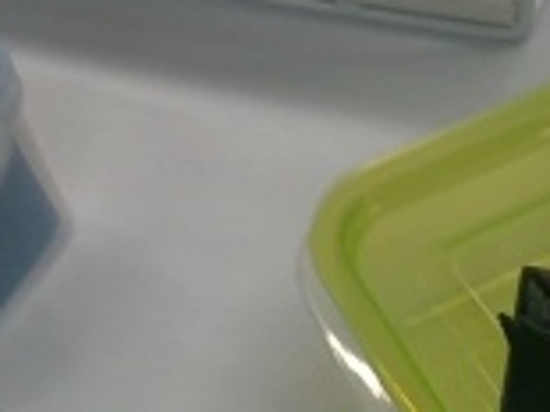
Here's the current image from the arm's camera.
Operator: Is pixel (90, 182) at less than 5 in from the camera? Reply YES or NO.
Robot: NO
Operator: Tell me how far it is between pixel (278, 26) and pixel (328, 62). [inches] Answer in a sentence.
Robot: Going straight from pixel (278, 26) to pixel (328, 62) covers 1.1 in.
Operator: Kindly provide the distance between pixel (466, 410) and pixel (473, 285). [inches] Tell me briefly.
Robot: Straight-line distance, pixel (466, 410) to pixel (473, 285): 1.4 in.
